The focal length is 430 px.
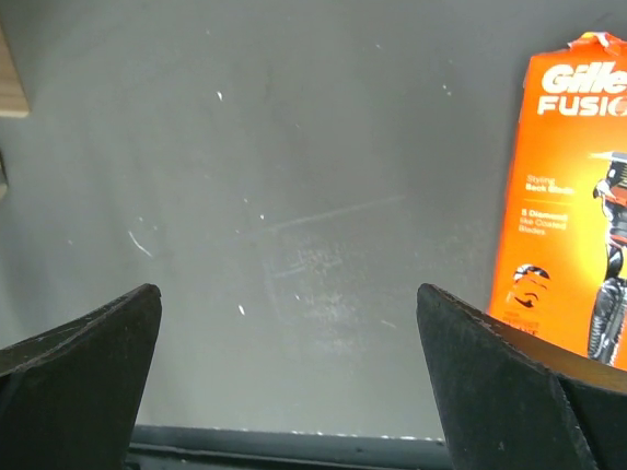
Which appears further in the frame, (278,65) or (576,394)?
(278,65)

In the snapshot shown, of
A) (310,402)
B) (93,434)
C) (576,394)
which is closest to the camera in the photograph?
(576,394)

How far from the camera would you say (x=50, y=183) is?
48.5 cm

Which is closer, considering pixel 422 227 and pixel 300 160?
pixel 422 227

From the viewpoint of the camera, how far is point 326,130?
31.4cm

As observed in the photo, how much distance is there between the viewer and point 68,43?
1.408 ft

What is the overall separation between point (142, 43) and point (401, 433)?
39.9 centimetres

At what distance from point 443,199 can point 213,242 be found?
0.203 meters

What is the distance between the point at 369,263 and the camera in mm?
317

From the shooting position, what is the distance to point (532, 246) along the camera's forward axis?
241mm

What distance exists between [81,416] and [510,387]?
9.1 cm

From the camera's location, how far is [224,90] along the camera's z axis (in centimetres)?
34.9

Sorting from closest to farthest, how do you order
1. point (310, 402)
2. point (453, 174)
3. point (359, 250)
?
point (453, 174) → point (359, 250) → point (310, 402)

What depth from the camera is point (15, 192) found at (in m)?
0.523

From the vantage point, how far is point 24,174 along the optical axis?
50.7cm

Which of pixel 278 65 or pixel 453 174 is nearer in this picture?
pixel 453 174

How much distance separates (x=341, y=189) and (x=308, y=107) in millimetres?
66

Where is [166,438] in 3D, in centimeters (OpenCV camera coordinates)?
(-16.7, 23.3, 48.1)

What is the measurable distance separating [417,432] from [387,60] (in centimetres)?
26.8

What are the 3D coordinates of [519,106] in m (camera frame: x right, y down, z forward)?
(0.121, -0.076, 0.255)

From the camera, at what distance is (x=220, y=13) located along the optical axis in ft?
1.108

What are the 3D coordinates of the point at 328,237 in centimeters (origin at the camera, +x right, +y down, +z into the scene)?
(1.2, 0.2, 32.9)

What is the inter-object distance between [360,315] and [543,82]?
0.194 m
